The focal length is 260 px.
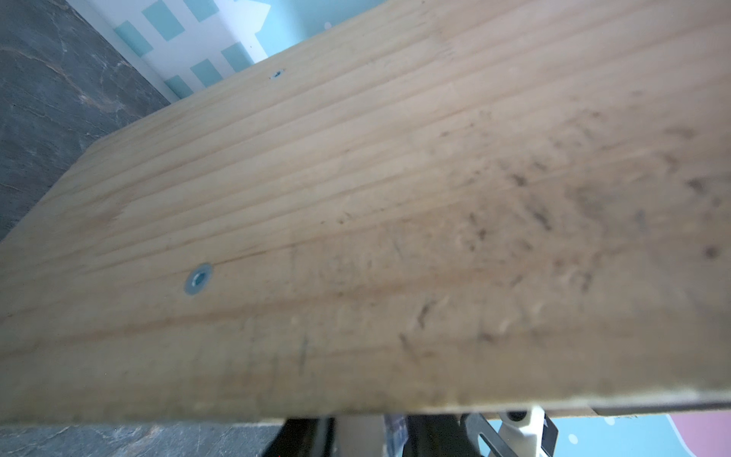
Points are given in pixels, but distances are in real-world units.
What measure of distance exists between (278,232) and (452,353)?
5.9 cm

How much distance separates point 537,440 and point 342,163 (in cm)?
30.6

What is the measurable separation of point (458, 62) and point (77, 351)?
16.1 centimetres

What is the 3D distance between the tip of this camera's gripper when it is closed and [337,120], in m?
0.090

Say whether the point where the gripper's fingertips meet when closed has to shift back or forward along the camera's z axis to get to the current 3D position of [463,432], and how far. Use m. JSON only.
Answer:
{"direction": "back", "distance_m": 0.036}

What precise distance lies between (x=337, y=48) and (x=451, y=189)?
4.82 inches

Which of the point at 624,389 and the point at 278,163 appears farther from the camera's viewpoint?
the point at 278,163

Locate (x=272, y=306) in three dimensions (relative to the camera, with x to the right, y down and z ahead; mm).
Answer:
(-25, 21, 66)

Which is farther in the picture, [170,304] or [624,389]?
[170,304]

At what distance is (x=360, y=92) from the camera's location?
10.9 cm

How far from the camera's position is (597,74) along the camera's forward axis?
0.225 feet

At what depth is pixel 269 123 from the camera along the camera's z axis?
0.123m

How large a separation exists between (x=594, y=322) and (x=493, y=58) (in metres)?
0.083

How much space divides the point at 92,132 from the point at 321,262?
1.008 ft

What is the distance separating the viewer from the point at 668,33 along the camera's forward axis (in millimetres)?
66

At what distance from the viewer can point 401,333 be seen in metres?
0.051

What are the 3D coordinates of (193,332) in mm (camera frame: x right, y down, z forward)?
(-49, 29, 71)

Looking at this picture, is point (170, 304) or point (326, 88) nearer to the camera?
point (170, 304)

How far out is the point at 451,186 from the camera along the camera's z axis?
6.6 cm

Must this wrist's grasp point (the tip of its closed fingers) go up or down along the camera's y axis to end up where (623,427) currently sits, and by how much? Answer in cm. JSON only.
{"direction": "down", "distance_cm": 33.3}

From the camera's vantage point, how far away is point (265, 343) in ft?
0.201

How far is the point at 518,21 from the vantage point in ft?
0.312

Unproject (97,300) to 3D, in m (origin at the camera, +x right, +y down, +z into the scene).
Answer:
(-0.102, 0.028, 0.095)

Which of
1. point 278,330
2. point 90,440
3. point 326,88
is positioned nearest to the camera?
point 278,330

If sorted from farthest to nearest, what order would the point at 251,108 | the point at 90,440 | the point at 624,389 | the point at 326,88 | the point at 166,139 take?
the point at 90,440, the point at 166,139, the point at 251,108, the point at 326,88, the point at 624,389

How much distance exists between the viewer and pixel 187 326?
2.88 inches

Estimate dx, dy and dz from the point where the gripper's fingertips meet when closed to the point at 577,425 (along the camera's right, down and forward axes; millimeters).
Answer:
(430, 346, 436)
